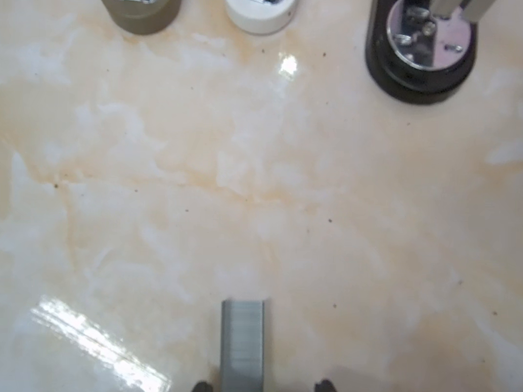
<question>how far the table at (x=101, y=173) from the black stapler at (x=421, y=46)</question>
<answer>The distance is about 11.5 centimetres.</answer>
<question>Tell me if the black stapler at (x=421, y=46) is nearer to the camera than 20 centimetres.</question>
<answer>yes</answer>
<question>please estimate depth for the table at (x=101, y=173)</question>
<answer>I'd say 11.3 centimetres.</answer>
